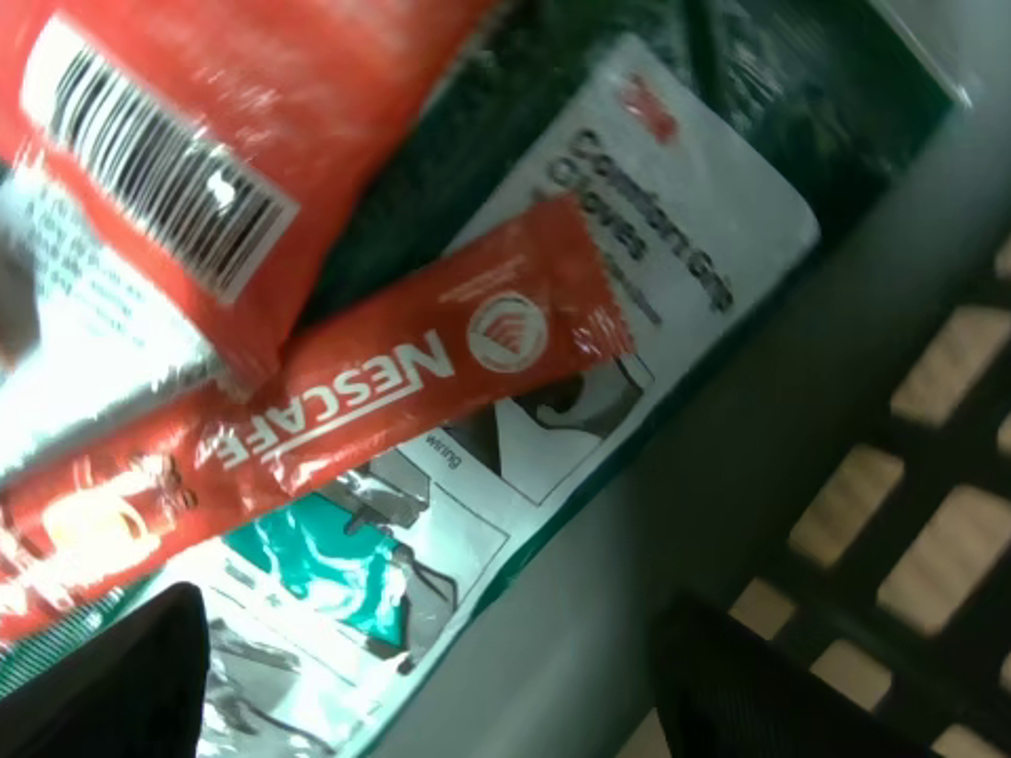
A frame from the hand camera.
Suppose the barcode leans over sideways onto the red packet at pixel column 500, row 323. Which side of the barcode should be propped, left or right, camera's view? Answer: right
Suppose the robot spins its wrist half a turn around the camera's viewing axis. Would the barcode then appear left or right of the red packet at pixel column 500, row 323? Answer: right
